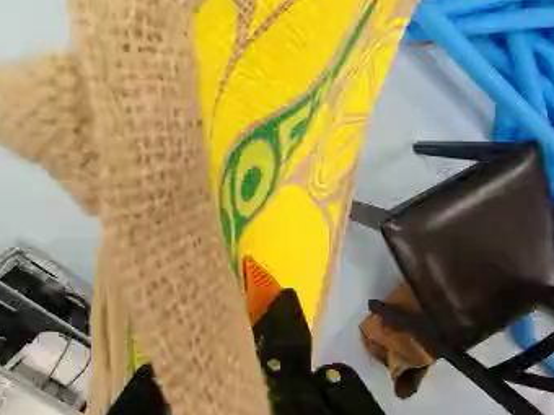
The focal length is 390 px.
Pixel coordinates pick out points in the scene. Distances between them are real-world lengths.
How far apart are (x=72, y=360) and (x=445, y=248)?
807 millimetres

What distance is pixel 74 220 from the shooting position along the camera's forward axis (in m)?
1.040

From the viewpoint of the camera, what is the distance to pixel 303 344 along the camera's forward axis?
5.74 inches

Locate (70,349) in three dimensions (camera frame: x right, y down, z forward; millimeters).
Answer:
(-397, 273, 710)

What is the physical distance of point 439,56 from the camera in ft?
4.254

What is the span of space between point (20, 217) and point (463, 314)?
1152mm

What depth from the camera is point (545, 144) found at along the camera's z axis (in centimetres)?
117.1

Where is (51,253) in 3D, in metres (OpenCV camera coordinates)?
(-0.634, 0.129, 1.033)

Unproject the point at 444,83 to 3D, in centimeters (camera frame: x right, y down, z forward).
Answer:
(53.2, -39.8, 131.5)

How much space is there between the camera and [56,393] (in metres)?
0.675

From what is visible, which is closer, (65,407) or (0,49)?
(65,407)

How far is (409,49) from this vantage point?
126.2 centimetres

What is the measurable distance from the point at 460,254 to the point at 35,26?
3.888ft

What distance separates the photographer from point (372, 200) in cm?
129.4

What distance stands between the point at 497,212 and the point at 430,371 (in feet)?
2.719

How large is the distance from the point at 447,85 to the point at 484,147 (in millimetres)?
376

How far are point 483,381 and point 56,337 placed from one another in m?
0.901

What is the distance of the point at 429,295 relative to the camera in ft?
3.029

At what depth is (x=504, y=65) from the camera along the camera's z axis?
1.214m
